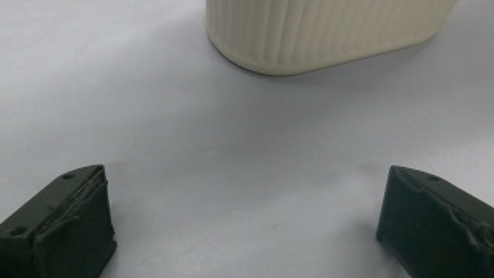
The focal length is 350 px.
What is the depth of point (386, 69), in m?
0.132
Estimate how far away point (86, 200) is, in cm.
7.7
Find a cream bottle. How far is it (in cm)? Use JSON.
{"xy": [324, 30], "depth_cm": 11.4}
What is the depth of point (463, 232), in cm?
6.8
